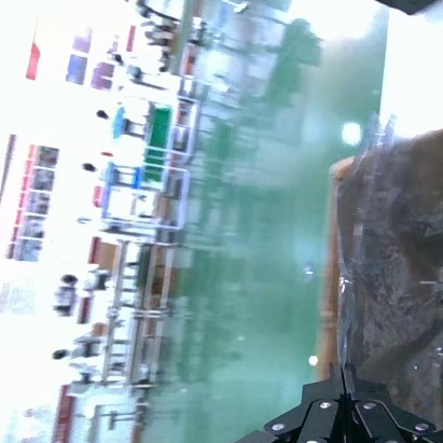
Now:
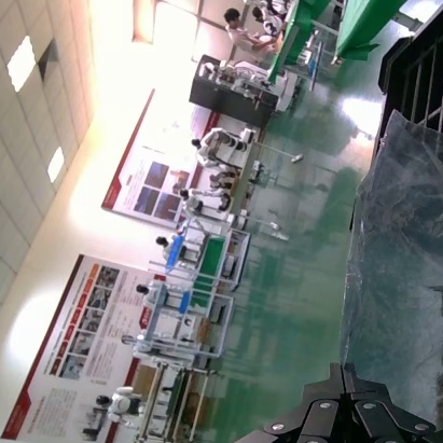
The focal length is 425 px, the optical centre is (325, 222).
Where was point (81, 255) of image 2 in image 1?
[13, 136]
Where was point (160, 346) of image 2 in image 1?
[118, 223]
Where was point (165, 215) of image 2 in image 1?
[100, 84]
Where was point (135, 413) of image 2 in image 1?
[103, 288]
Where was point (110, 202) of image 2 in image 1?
[32, 71]
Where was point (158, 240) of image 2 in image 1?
[98, 114]
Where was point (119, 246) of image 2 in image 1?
[54, 122]
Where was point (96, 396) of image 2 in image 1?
[61, 275]
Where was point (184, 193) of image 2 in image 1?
[117, 57]
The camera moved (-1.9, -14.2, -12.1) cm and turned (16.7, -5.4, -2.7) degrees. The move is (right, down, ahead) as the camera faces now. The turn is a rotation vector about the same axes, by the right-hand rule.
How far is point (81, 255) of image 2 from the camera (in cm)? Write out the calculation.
In image 1: (13, 136)
Lens distortion: too large to triangulate
Estimated depth ≈ 651.9 cm
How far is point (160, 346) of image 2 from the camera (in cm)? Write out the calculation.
In image 1: (118, 223)
Lens distortion: small
Without the rotation = (118, 223) rotated by (-16.7, 5.4, 2.7) degrees = (156, 339)
Shift in y = 339 − 346 = -7 px, too small to triangulate
Estimated depth ≈ 597.8 cm
